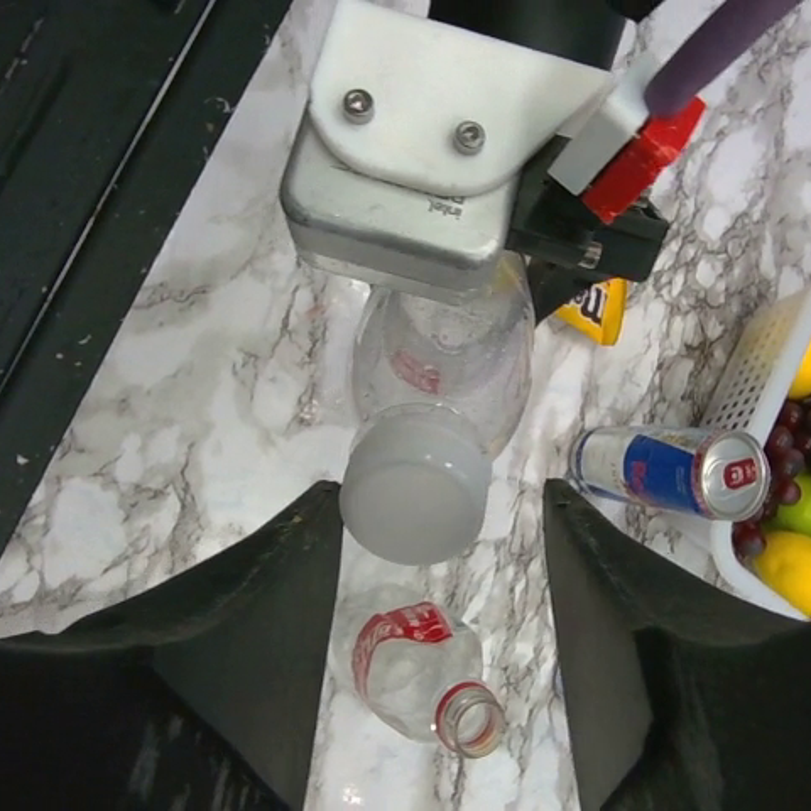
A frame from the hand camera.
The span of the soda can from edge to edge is 2 inches.
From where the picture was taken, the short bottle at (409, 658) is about 13 inches away.
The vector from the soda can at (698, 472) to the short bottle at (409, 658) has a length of 7 inches.
